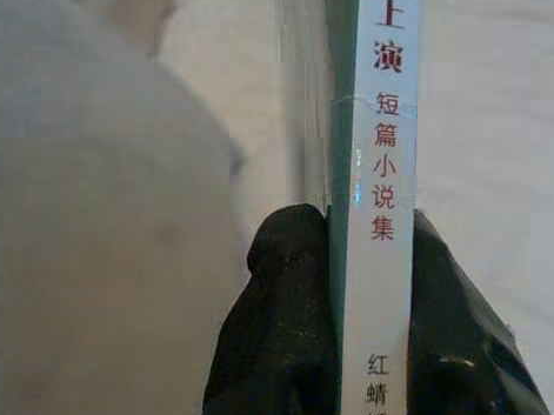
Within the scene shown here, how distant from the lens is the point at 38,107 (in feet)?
0.679

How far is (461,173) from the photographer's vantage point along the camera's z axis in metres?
0.361

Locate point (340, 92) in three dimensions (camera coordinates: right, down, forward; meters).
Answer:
(0.009, -0.017, 0.068)

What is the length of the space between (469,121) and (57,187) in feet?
1.134

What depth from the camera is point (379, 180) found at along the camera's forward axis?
0.210 ft

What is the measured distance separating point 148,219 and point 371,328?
164 millimetres

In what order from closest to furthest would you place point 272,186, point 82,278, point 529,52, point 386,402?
point 386,402
point 82,278
point 272,186
point 529,52

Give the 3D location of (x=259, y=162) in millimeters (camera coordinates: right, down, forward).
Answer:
(-14, -37, 405)

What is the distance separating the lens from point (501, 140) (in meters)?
0.386

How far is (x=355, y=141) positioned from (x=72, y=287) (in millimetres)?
133

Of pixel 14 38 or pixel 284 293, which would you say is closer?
pixel 284 293

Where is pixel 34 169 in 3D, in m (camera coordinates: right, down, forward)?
(-0.091, -0.014, 0.185)

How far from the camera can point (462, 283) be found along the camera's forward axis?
0.066 meters

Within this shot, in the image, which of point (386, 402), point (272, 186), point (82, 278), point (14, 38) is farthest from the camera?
point (272, 186)

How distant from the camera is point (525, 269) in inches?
11.21

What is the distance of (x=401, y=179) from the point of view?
0.064 metres

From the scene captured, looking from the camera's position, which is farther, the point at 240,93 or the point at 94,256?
the point at 240,93

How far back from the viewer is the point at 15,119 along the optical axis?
0.196 m

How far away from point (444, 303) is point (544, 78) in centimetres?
47.3

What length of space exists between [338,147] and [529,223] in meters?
0.294

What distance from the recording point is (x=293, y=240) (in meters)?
0.074

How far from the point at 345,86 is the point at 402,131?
0.034 ft

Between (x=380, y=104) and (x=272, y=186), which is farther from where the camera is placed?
(x=272, y=186)
